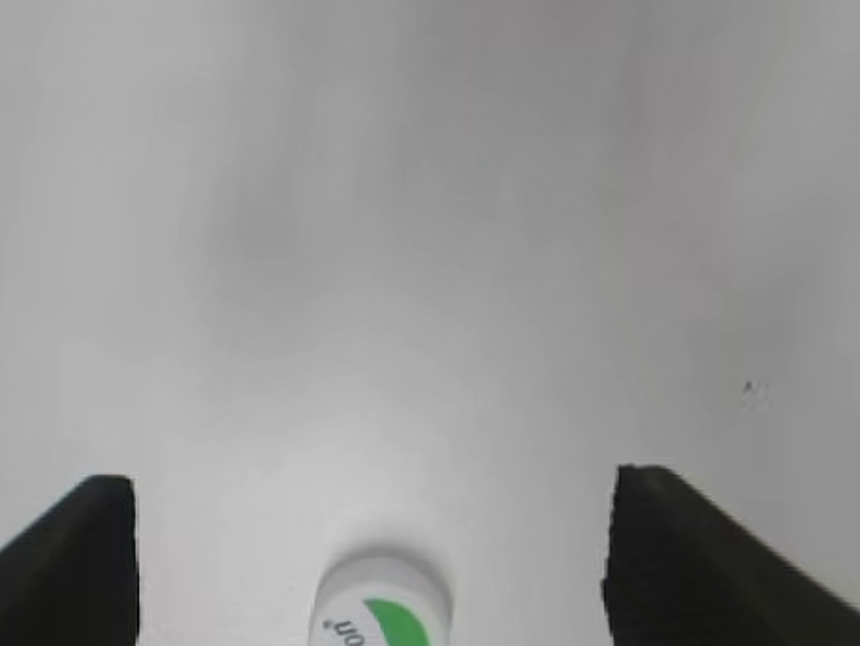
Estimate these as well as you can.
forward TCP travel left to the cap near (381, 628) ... 55 mm.
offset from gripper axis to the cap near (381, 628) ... Right: 2 mm, down: 63 mm.
